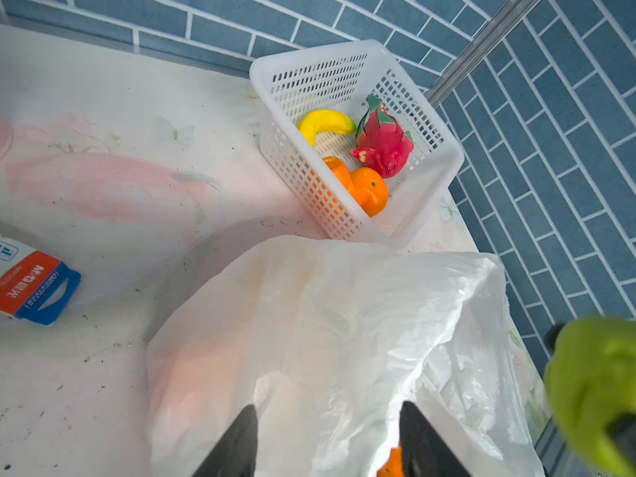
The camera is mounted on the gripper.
Keeping the gripper fixed, to line up with it the orange seen at [373, 192] would have to be pushed in this view to the left.
Direction to move the gripper sideways, away from the dragon fruit seen at [386, 144]: left.
The orange seen at [373, 192] is offset from the white basket seen at [327, 76], in the camera's directions, by 7 cm to the right, 17 cm down and 2 cm back.
